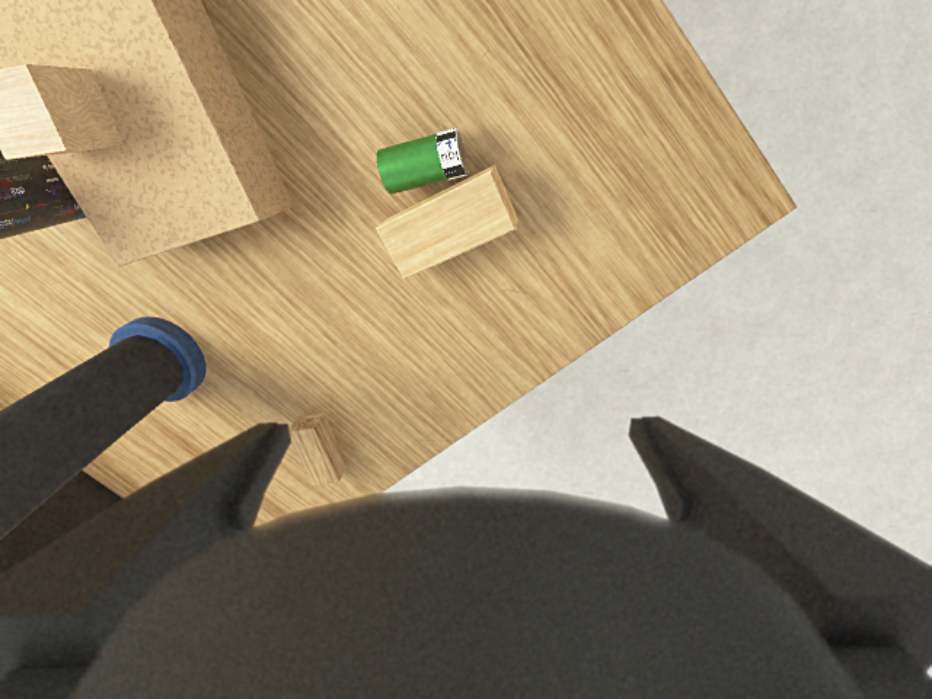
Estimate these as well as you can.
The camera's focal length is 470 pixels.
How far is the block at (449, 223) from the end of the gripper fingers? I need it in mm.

264 millimeters

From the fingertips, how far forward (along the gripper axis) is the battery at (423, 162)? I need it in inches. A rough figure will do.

11 inches

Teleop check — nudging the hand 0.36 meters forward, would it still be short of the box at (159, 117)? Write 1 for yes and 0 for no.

0

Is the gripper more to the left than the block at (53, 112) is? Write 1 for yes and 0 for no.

0

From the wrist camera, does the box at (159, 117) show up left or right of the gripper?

Left

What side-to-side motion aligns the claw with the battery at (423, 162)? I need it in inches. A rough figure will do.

Left: 1 inch

